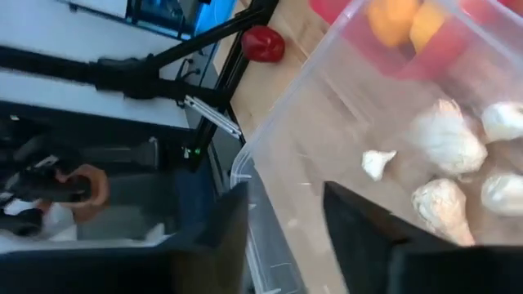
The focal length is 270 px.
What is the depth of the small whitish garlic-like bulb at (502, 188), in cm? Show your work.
Physical size ≈ 3.2 cm
Edges: (502, 174), (502, 215)
Apparent size = 215 − 174 = 41 px
Depth = focal length × physical size ÷ apparent size = 270 × 3.2 ÷ 41 = 21.1 cm
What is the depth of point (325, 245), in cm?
37.7
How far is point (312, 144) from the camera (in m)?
0.414
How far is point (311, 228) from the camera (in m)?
0.403
